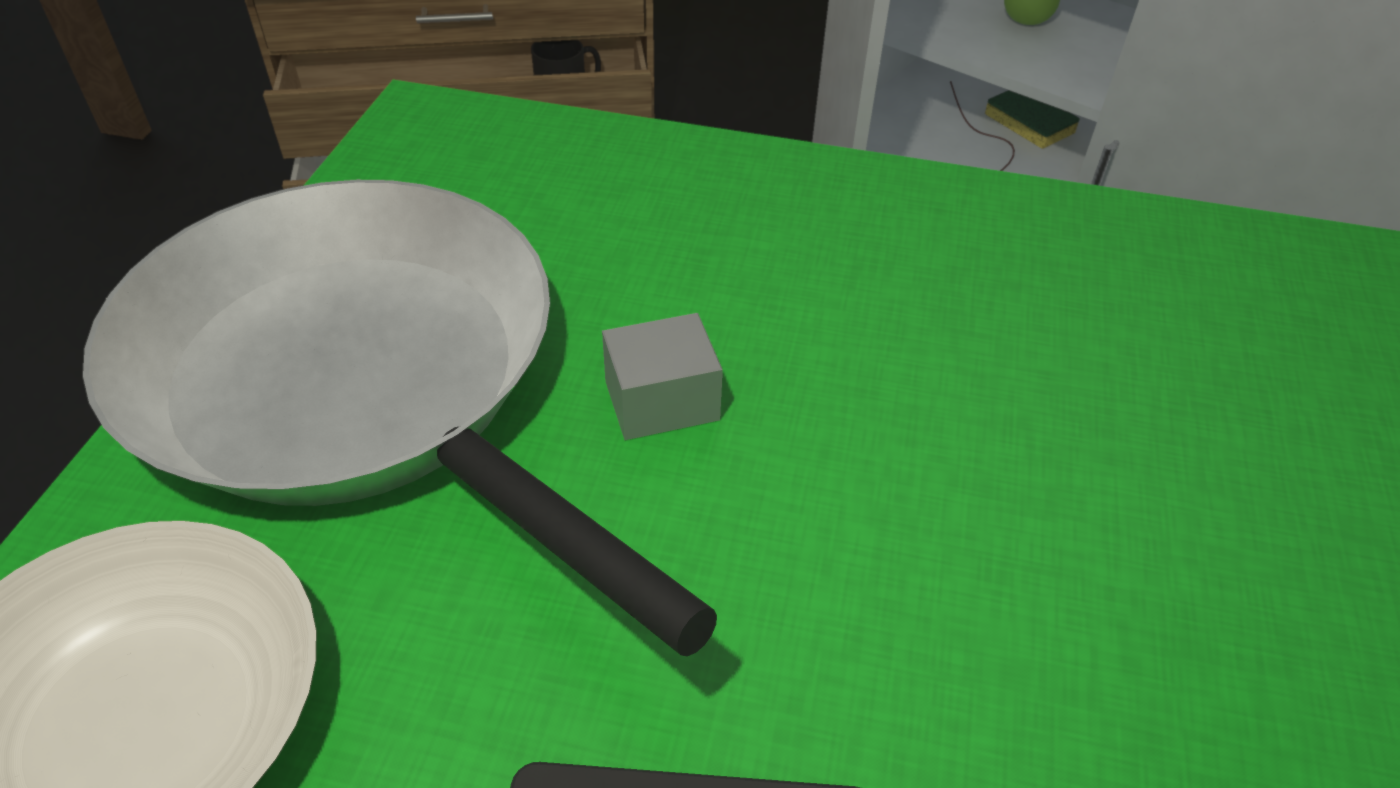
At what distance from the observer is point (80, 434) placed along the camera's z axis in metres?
1.544

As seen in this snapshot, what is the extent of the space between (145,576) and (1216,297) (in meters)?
0.620

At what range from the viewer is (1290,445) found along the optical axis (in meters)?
0.566

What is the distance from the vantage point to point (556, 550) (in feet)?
1.469

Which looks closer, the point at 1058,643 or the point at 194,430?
the point at 1058,643

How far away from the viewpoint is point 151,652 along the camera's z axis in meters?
0.464

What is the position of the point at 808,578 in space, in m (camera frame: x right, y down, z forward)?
(0.053, 0.089, 0.502)

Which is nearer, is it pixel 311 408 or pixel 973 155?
pixel 311 408

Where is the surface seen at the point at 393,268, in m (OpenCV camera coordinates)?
(-0.191, -0.078, 0.645)

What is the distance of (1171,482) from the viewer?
54.7 cm

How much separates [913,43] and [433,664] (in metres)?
1.103

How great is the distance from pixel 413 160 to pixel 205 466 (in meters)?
0.285

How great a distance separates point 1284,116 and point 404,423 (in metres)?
0.988

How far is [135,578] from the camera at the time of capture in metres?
0.474

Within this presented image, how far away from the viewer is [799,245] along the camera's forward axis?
2.215 feet

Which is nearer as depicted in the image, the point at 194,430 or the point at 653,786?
the point at 653,786

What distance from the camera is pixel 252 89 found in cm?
219.8
